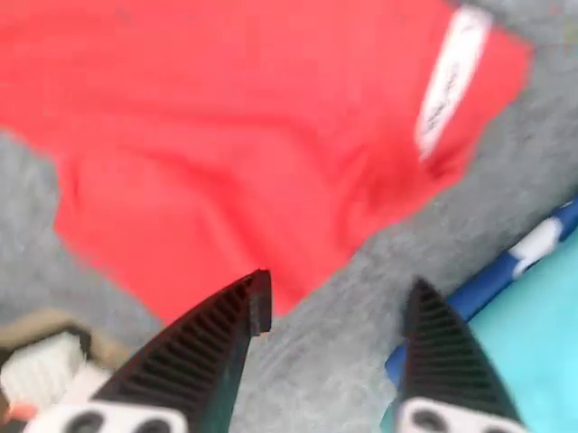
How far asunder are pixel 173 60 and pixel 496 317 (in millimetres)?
180

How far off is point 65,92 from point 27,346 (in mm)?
173

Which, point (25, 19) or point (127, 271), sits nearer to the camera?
point (25, 19)

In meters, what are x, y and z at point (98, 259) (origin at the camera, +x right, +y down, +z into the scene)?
(-0.109, 0.023, 0.221)

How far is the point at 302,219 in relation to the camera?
0.20 meters

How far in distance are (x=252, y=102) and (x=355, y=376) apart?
17.3 cm

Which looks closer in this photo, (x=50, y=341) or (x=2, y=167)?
(x=2, y=167)

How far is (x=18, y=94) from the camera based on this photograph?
7.13 inches

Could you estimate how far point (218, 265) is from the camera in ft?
0.71

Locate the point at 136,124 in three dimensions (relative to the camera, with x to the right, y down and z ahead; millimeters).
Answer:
(-73, -41, 183)

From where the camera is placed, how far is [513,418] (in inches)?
2.98

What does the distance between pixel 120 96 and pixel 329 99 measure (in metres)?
0.09

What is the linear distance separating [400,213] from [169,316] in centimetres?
14.3

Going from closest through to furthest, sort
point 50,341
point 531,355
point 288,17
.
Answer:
point 288,17
point 531,355
point 50,341

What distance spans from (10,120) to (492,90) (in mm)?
211

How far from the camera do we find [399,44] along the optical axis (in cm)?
15.7

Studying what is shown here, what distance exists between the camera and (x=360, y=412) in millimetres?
264

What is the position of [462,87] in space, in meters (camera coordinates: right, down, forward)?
(0.065, -0.052, 0.162)

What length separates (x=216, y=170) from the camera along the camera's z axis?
0.621ft

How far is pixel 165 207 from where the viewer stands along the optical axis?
7.93 inches

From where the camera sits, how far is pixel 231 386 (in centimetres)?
9.8

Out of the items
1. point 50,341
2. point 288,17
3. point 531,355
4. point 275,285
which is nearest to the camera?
point 288,17

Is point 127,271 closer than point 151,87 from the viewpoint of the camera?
No
